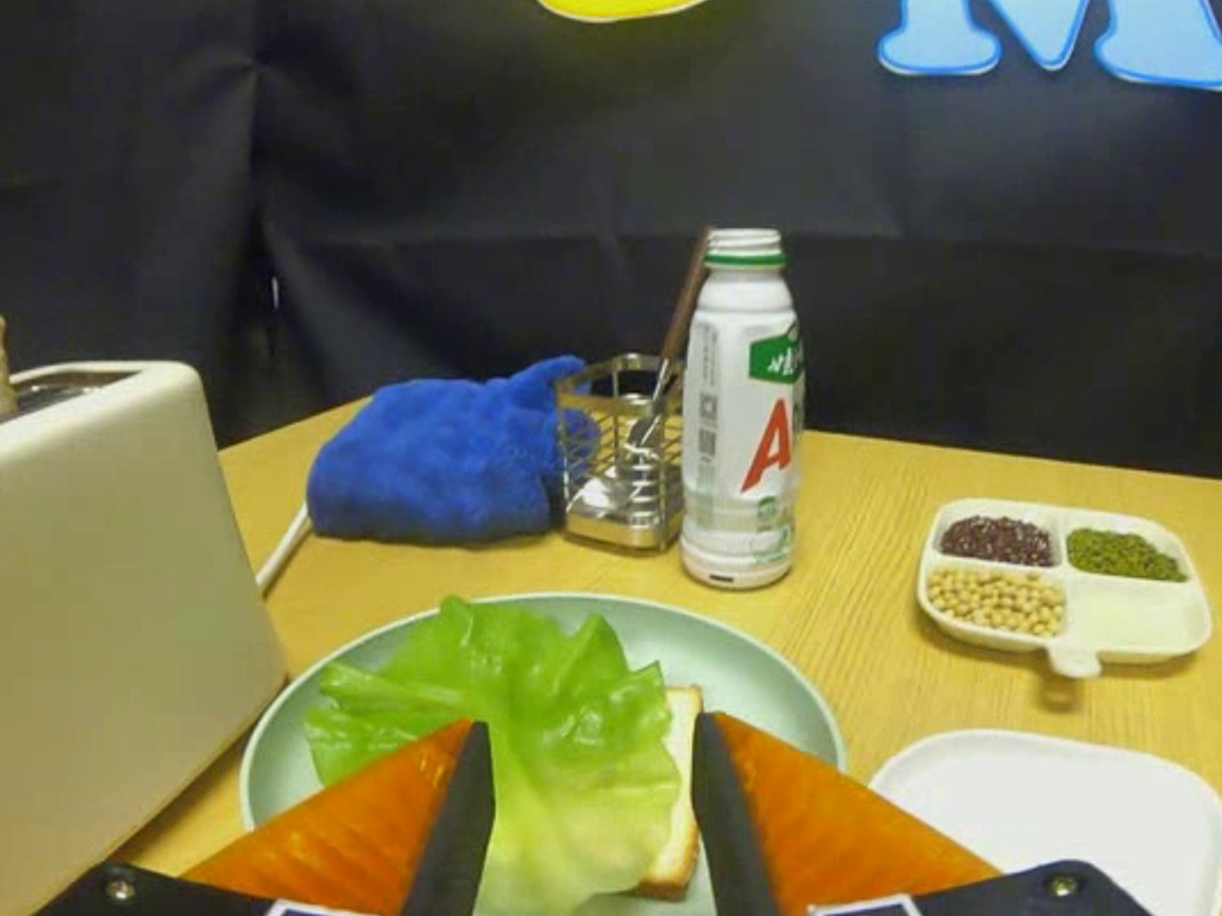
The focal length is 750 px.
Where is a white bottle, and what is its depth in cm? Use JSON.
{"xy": [748, 339], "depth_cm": 34.7}
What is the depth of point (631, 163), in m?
0.729
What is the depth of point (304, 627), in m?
0.367
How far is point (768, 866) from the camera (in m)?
0.087
